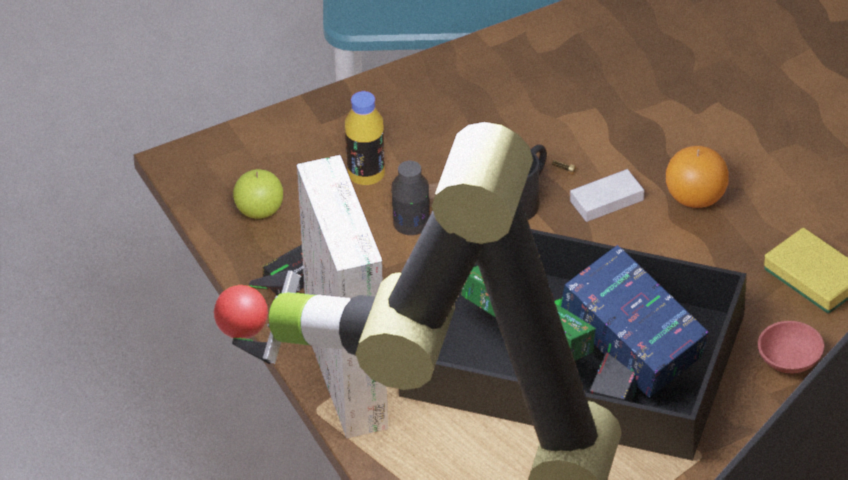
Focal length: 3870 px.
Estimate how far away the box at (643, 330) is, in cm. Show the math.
True span ≈ 17.5 cm
Endpoints: (583, 271), (684, 370)
Span in pixels = sqrt((684 - 583)^2 + (370 - 271)^2) = 141 px
Depth = focal length * true span / span in pixels = 3870 * 17.5 / 141 = 480.3 cm
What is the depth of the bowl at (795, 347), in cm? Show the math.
True span ≈ 8.2 cm
Endpoints: (758, 347), (823, 347)
Span in pixels = 823 - 758 = 65 px
Depth = focal length * true span / span in pixels = 3870 * 8.2 / 65 = 488.2 cm
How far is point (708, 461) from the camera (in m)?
4.769
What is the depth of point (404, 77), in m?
5.271
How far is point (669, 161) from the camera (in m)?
5.144
